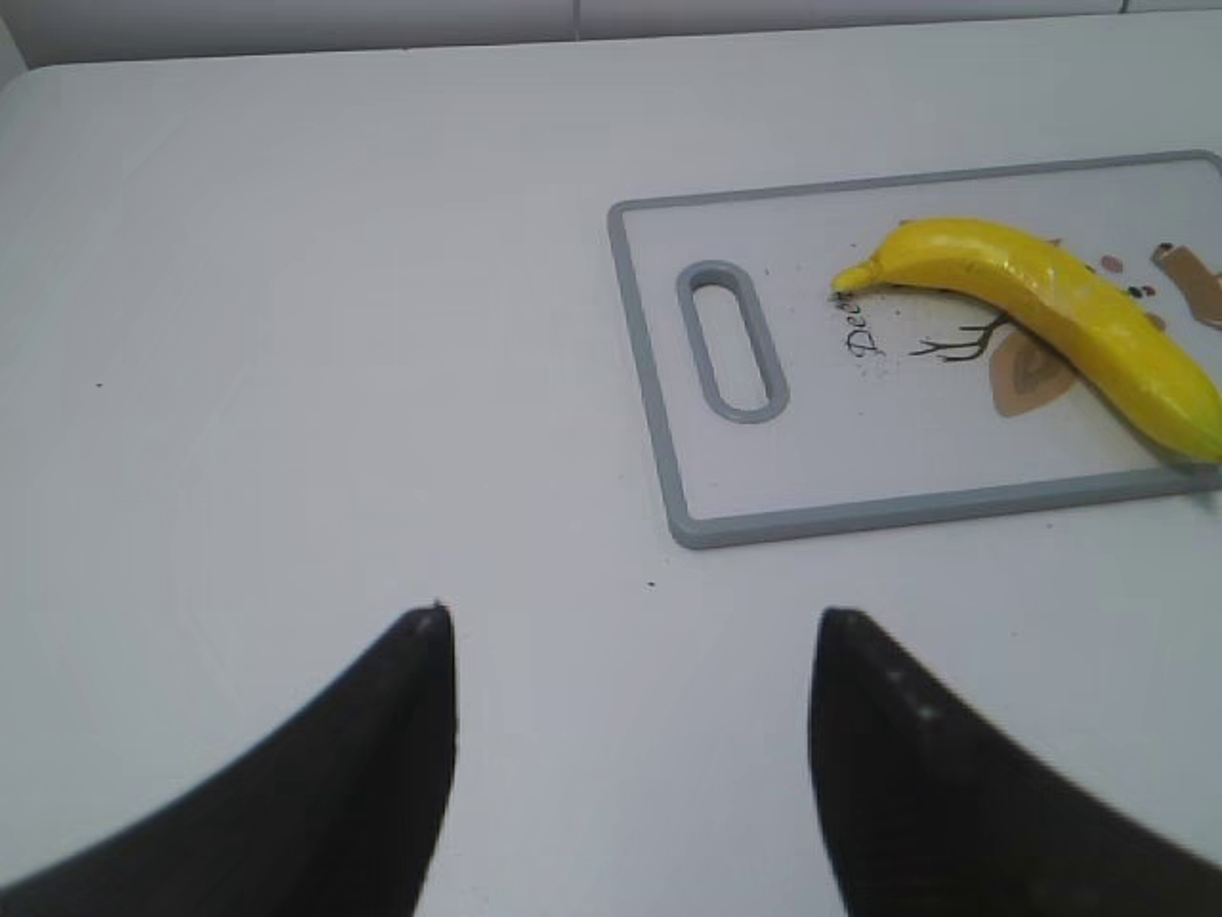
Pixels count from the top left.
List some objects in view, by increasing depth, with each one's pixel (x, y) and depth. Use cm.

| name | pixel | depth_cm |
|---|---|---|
| white cutting board | [890, 436] | 42.3 |
| yellow banana | [1093, 323] | 42.7 |

